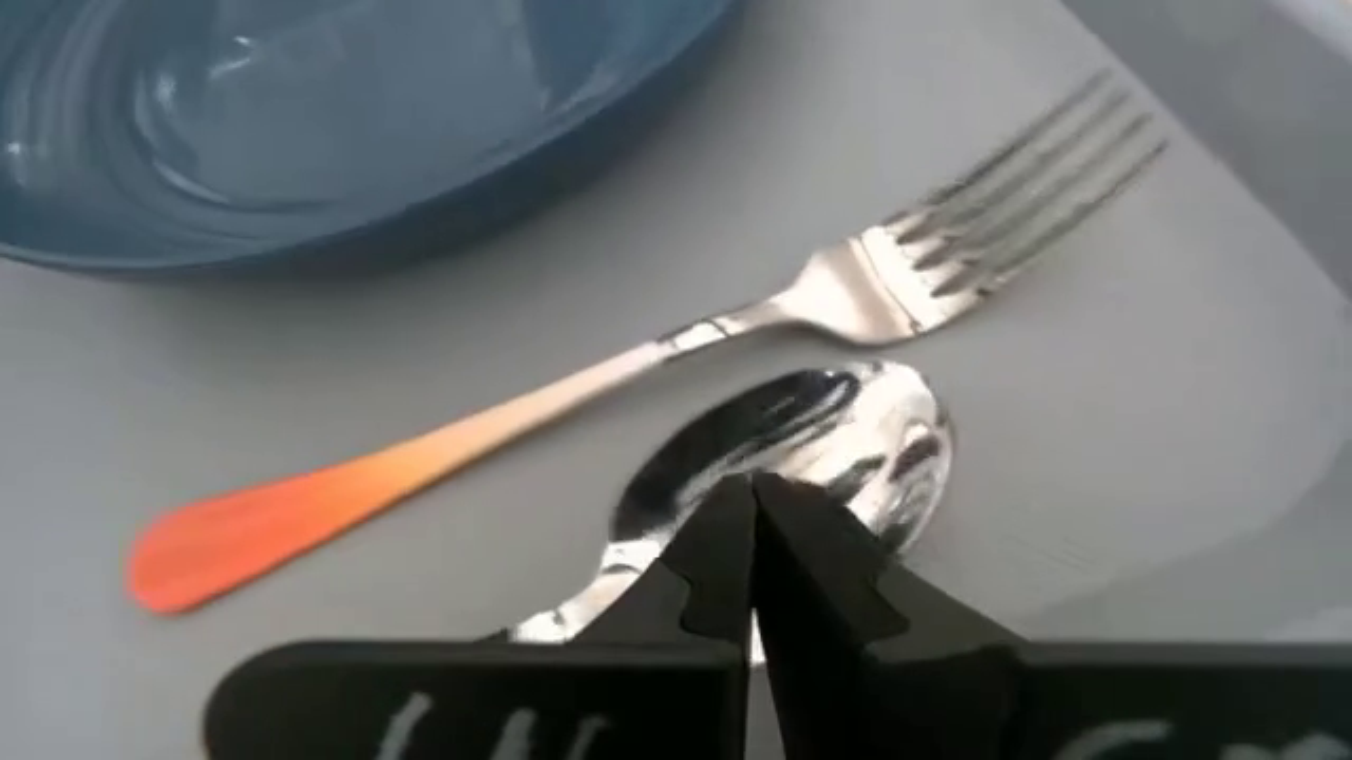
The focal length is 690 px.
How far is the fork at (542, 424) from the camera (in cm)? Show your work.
Real size ≈ 22.6 cm
Opposite edges: (153, 609), (1153, 136)
Size in the image = √((1153 - 153)² + (609 - 136)²) = 1106 px
Distance = focal length · real size / size in the image = 690 · 22.6 / 1106 = 14.1 cm
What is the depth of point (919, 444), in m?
0.12
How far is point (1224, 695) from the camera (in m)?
0.04
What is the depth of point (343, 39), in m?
0.20
